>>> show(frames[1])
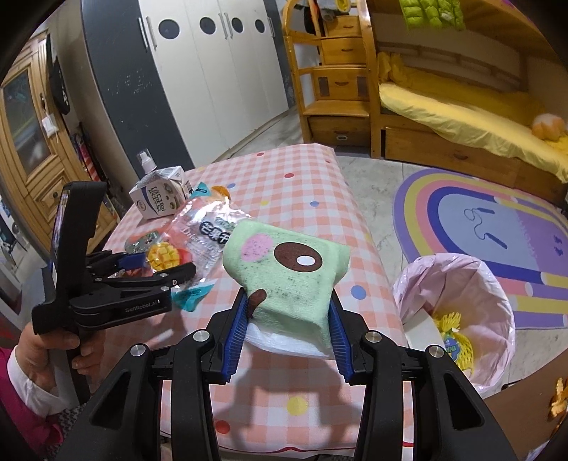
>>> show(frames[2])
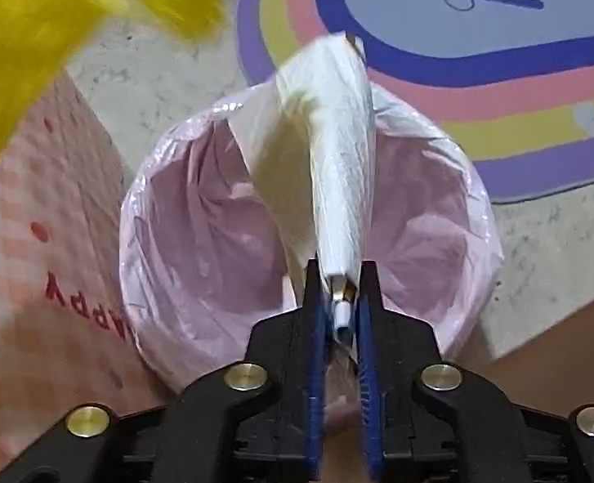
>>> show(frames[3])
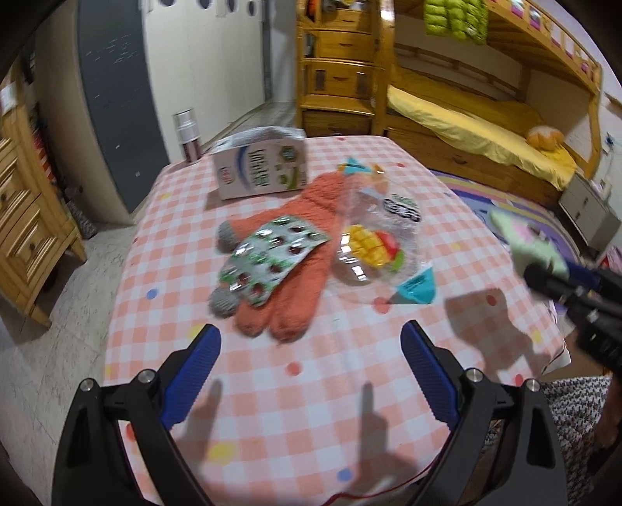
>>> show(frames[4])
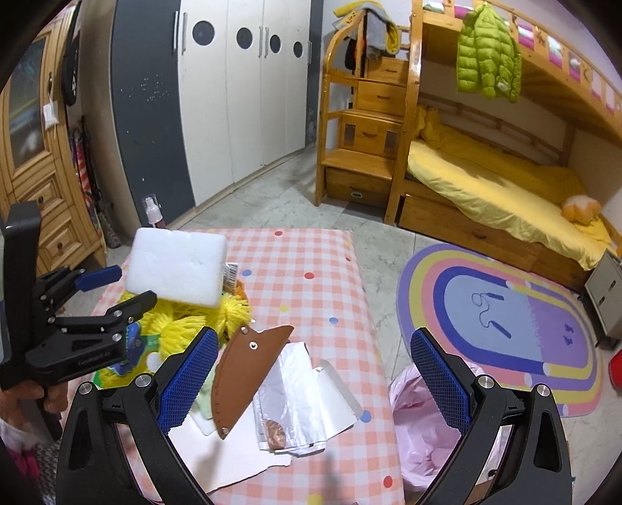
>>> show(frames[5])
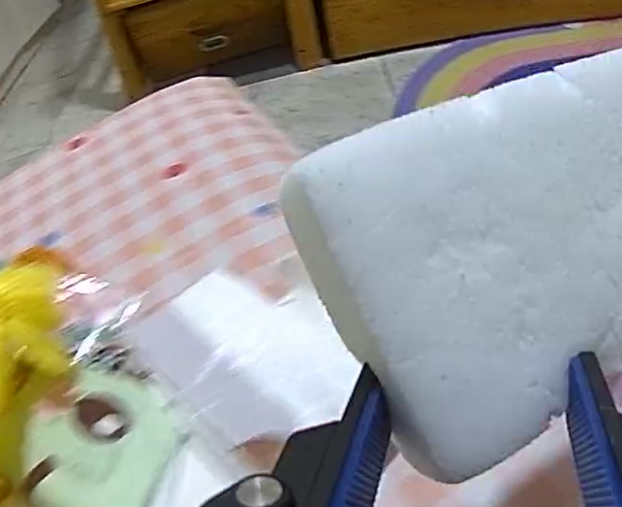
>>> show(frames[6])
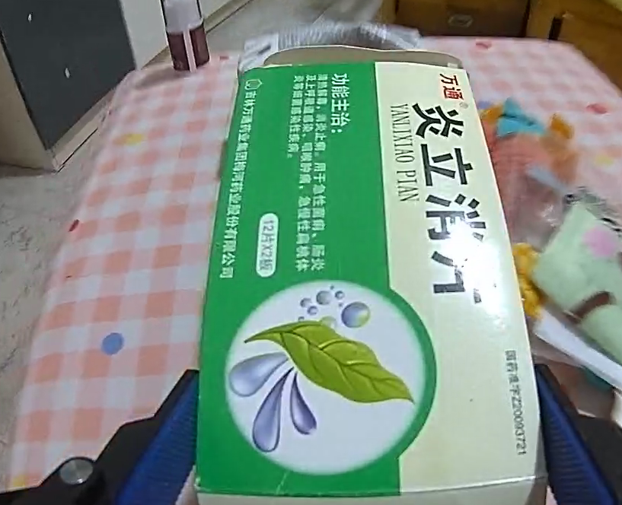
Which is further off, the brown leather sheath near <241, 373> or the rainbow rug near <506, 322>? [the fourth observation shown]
rainbow rug
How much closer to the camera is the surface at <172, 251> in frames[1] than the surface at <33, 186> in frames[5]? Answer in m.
0.206
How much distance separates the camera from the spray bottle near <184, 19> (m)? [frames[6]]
0.338
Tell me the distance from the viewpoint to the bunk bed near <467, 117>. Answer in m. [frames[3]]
1.074
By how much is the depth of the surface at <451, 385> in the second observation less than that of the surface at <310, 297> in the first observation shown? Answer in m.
0.026
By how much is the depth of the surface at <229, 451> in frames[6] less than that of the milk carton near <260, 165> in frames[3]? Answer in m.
0.149
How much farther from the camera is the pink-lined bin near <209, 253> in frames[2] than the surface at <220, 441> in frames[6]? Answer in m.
0.350
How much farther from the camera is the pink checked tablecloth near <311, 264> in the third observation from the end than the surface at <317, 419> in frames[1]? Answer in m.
0.276
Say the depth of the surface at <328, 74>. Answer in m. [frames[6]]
0.148
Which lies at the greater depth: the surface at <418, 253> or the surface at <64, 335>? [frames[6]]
surface at <64, 335>
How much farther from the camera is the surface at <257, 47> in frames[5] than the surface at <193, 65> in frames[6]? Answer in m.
1.076
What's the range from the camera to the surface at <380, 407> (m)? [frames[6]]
0.097
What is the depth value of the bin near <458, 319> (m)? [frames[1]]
0.343
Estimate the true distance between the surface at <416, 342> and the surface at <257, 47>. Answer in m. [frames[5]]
1.450
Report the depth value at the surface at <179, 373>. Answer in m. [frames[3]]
0.069
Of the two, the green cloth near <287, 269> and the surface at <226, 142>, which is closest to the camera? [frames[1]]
green cloth near <287, 269>
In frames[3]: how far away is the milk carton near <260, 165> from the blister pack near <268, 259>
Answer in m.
0.128
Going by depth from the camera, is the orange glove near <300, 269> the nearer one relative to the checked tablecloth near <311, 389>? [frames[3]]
No.
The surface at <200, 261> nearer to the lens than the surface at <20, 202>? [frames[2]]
No.
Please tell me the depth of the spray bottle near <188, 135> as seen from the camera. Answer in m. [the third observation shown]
0.305
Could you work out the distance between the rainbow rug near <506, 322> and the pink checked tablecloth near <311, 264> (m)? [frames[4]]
0.956
